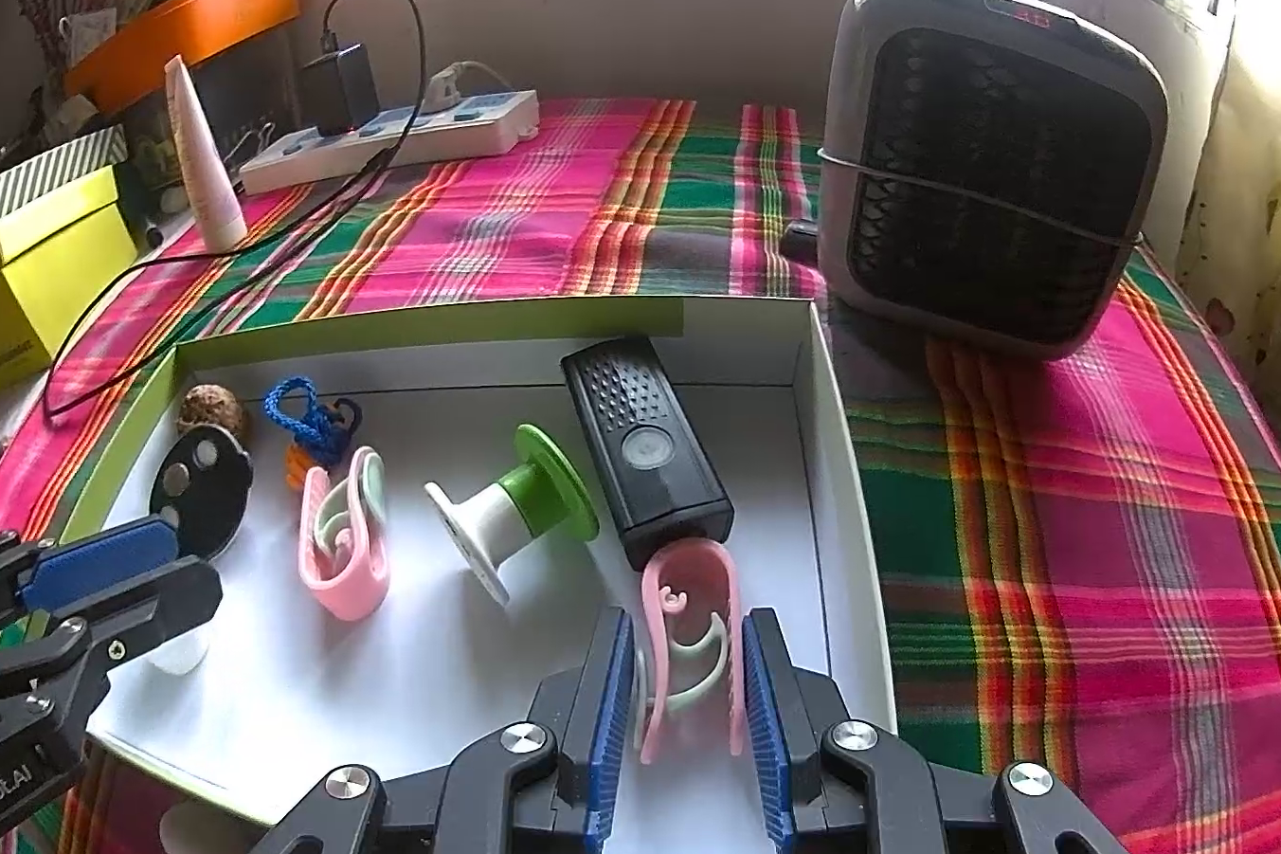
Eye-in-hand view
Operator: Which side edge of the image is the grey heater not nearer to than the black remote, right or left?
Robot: left
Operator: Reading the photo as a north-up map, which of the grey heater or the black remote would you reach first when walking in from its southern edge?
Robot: the black remote
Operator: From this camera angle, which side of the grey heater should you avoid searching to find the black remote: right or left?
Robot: right
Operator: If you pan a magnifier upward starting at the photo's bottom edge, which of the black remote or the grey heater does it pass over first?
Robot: the black remote
